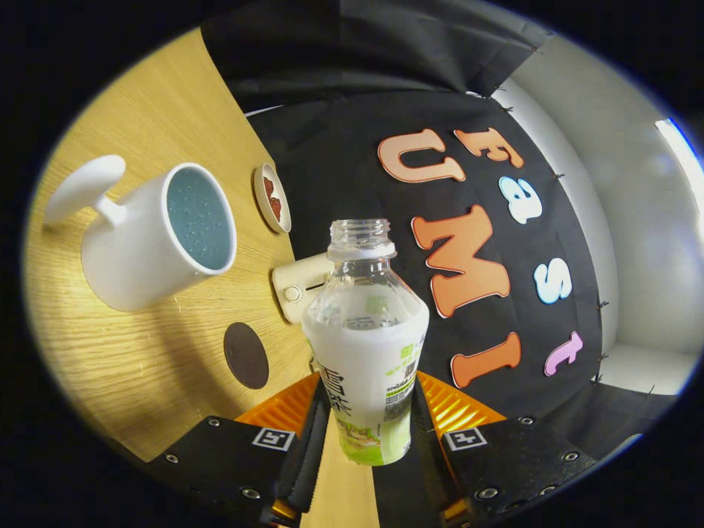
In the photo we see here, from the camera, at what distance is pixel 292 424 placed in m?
0.080

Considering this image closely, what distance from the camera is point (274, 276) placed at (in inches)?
15.83

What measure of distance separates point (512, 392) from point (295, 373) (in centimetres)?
77.3

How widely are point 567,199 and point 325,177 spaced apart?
1.175 m

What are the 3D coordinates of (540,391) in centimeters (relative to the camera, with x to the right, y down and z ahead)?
(72.5, 57.3, 58.6)

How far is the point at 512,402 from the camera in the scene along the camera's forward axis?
58.0cm

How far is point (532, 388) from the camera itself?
591 millimetres

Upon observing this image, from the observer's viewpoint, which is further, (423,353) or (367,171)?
(367,171)

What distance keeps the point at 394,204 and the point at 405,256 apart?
192mm

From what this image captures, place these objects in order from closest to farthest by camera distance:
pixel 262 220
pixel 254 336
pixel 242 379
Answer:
pixel 242 379 → pixel 254 336 → pixel 262 220

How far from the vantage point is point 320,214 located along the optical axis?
72.8 cm

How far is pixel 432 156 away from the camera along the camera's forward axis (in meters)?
0.782

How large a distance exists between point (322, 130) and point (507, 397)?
1.333 metres

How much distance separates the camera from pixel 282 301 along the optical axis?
0.392m

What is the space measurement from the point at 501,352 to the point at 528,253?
0.419 meters

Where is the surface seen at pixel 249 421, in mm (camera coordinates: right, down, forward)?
(-49, 80, 78)

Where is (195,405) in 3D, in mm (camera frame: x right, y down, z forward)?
(-130, 125, 127)

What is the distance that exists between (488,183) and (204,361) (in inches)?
38.87

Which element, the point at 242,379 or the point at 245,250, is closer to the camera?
the point at 242,379

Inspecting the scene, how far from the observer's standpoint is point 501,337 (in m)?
0.635

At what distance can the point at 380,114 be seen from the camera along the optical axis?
2.723 ft

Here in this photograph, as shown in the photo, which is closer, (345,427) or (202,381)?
(345,427)

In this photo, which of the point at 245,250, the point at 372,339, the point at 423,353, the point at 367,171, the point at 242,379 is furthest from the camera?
the point at 367,171
